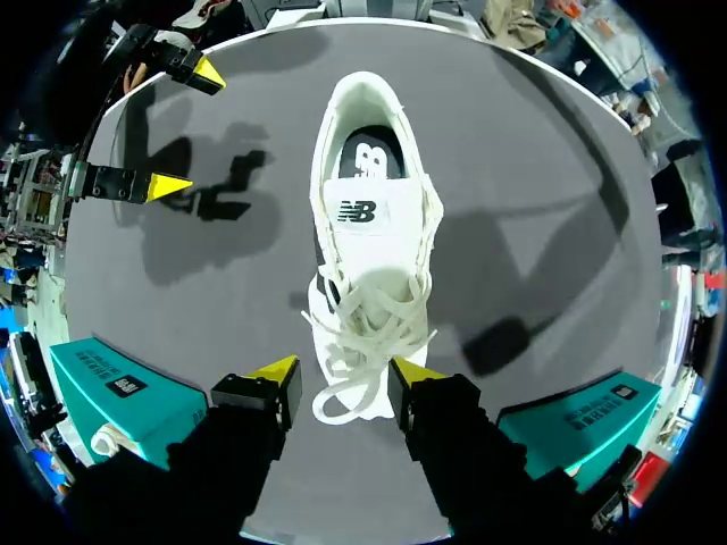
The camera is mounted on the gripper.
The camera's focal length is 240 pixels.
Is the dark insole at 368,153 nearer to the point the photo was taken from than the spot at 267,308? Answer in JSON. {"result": true}
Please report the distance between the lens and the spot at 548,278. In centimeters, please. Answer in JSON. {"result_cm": 23.4}
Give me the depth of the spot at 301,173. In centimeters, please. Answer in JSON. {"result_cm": 24.8}
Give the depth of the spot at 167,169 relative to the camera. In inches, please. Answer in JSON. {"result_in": 10.1}
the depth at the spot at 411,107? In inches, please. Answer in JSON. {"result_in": 9.6}
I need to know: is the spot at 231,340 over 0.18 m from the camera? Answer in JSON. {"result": true}
